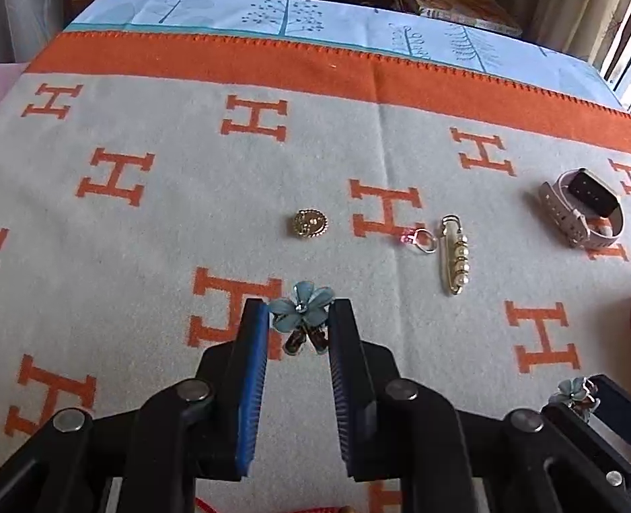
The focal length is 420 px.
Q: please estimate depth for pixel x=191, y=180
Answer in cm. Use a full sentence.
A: Pixel x=191, y=180 lies at roughly 24.5 centimetres from the camera.
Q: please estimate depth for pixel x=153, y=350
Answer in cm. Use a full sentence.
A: Pixel x=153, y=350 lies at roughly 18.8 centimetres from the camera.
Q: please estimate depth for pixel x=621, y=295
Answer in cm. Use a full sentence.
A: Pixel x=621, y=295 lies at roughly 23.5 centimetres from the camera.
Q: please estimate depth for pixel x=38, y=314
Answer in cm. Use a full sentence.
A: Pixel x=38, y=314 lies at roughly 18.5 centimetres from the camera.
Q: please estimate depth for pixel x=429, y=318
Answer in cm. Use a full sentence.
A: Pixel x=429, y=318 lies at roughly 21.5 centimetres from the camera.
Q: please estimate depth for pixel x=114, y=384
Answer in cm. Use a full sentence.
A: Pixel x=114, y=384 lies at roughly 17.5 centimetres from the camera.
